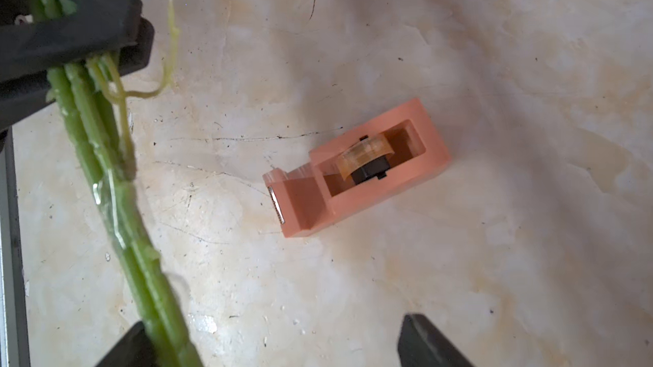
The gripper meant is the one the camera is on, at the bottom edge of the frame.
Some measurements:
Input: Along the approach direction, how far is the stems at (127, 234) past the fingertips in cm?
Output: 0.9 cm
Input: Along the approach direction, how far must the gripper still advance to reach the tape at (361, 170) in cm?
Output: 13.2 cm
Input: Please check if the fingers are aligned to the stems at (127, 234) within 3 cm. Write 1 for yes and 0 for no.
Output: 0
